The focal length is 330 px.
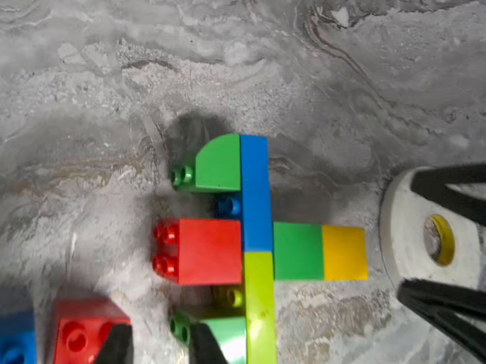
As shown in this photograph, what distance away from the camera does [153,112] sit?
0.203 m

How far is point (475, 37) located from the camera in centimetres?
45.5

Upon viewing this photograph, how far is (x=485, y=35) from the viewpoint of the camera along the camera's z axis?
46.8 cm

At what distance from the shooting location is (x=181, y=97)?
0.217 meters

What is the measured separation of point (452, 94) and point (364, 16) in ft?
0.445

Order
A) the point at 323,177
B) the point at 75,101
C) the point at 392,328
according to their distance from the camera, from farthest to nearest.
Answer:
the point at 392,328, the point at 323,177, the point at 75,101

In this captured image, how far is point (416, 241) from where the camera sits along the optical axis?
0.318 metres

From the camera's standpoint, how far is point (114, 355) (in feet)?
0.251

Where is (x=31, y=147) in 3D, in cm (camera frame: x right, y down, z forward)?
(-11.6, -1.7, 15.8)

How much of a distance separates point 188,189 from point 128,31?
0.105 metres

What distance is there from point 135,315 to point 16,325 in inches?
2.63

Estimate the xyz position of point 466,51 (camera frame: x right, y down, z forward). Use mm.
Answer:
(247, -143, 439)

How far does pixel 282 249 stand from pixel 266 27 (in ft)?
0.544

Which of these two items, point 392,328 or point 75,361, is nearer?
point 75,361

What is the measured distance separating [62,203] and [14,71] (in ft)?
0.246

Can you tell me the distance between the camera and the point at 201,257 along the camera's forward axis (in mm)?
178

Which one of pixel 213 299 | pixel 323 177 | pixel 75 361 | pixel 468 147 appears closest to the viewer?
pixel 75 361

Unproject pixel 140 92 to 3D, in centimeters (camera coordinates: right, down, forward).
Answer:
(-6.6, -5.5, 20.0)

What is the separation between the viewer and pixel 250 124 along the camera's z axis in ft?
0.814

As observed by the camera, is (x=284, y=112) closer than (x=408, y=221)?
Yes

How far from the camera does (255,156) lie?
0.207m

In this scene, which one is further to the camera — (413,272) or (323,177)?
(413,272)

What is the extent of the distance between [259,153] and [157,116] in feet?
0.224
